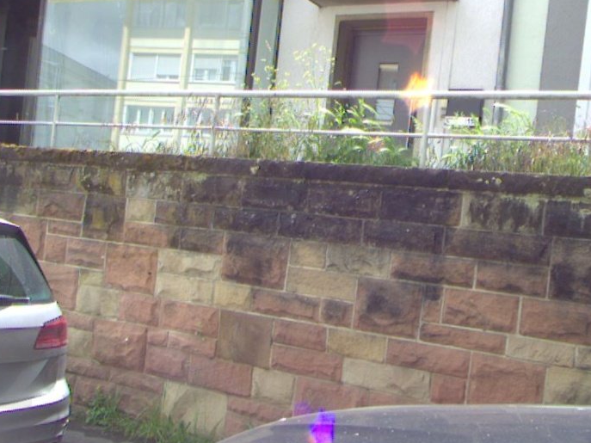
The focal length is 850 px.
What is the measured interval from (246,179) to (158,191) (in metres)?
0.72

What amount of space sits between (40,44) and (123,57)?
1.35 metres

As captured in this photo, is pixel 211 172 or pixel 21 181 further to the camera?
pixel 21 181

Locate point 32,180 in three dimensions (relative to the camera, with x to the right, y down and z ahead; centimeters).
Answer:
(-196, -28, 649)

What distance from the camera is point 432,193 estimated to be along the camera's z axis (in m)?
4.68

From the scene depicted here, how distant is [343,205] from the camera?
494 centimetres

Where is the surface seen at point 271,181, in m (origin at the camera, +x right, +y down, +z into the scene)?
(-0.14, -0.23, 5.29)

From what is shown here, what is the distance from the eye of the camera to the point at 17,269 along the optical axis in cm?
450

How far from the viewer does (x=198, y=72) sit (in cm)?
1094

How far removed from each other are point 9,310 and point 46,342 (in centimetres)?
57

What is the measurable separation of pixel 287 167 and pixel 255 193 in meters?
0.32

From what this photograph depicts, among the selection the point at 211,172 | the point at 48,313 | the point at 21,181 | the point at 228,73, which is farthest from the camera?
the point at 228,73

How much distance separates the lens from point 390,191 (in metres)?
4.83

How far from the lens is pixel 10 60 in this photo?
12.7 metres

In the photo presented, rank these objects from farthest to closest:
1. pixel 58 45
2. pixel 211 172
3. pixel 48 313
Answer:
pixel 58 45 → pixel 211 172 → pixel 48 313

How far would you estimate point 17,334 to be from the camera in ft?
14.0

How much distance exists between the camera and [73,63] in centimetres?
1177

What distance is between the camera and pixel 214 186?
5.50 meters

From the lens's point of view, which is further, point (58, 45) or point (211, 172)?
point (58, 45)

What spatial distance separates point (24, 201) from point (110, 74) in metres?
4.63

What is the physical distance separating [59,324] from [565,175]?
2854 mm

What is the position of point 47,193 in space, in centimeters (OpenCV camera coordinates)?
(-183, -19, 643)
